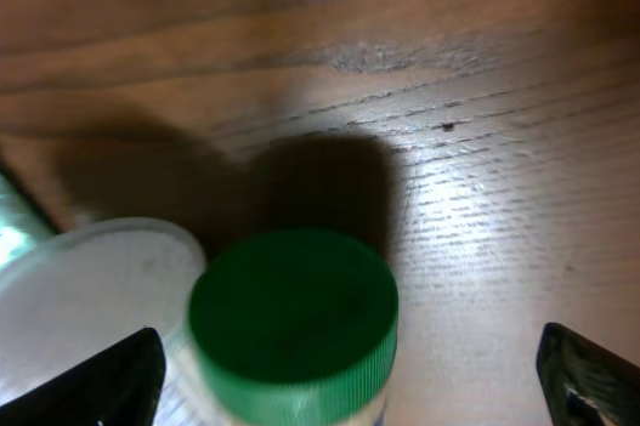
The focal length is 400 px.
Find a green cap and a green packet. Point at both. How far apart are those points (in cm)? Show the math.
Green cap: at (294, 304), depth ~ 11.9 cm
Green packet: at (3, 223), depth ~ 16.2 cm
Difference in the image plane ~ 12.9 cm
Depth difference = 16.2 - 11.9 = 4.3 cm
Total distance = sqrt(difference in the image plane**2 + depth difference**2) = sqrt(12.9**2 + 4.3**2) = 13.6 cm
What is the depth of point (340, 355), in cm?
10.6
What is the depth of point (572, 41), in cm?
9.8
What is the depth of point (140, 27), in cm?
11.7
